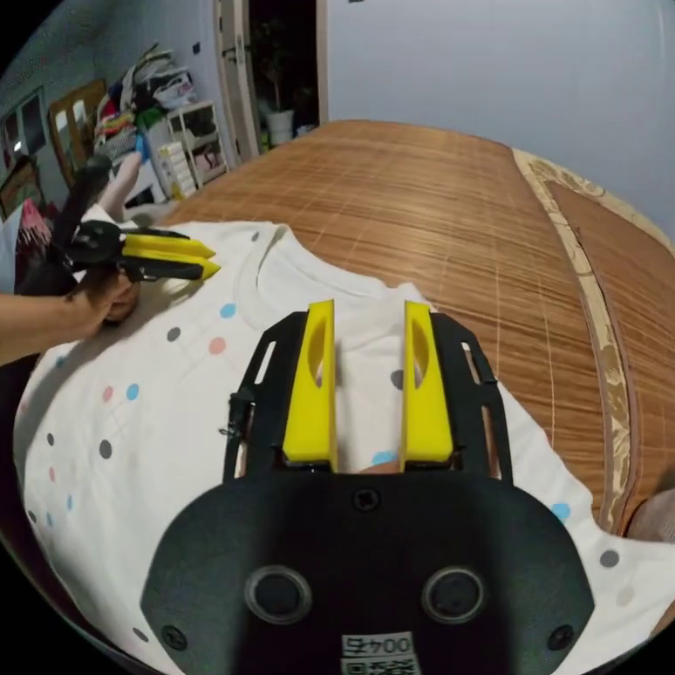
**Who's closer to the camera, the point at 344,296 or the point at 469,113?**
point at 344,296

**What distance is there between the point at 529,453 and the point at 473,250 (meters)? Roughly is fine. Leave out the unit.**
0.30

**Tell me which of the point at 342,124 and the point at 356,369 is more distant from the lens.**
point at 342,124

